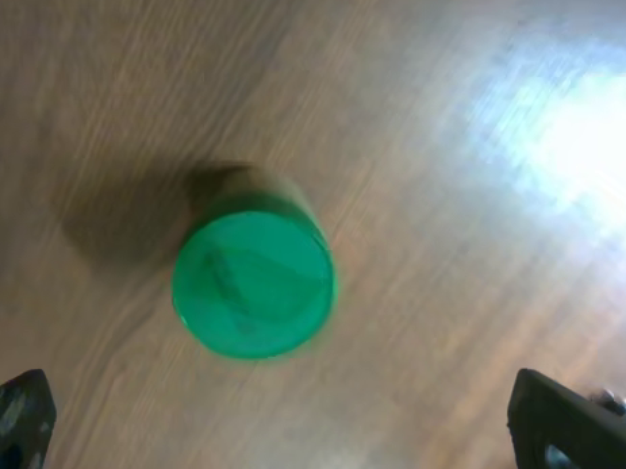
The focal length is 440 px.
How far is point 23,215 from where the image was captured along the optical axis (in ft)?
0.754

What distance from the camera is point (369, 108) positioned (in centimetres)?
23.8

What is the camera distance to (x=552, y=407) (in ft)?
0.261

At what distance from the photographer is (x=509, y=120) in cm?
25.2

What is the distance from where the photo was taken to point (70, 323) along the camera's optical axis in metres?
0.255

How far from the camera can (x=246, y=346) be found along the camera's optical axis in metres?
0.181

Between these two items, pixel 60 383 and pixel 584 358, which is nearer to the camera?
pixel 60 383

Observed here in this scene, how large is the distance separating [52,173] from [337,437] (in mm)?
252

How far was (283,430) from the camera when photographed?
0.304 m

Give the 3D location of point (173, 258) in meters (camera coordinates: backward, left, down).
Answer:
(-0.250, 0.081, 0.014)

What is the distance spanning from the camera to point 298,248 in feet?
0.553

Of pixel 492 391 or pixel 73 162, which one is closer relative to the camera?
pixel 73 162

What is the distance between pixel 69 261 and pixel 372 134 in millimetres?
185

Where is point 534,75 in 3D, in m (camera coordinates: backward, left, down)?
(-0.245, -0.120, -0.087)

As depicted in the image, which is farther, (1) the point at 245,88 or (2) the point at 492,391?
(2) the point at 492,391

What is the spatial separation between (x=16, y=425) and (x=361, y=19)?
0.718ft

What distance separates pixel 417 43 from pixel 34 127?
20.3 centimetres

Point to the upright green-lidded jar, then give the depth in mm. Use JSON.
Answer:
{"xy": [252, 287], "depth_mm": 171}
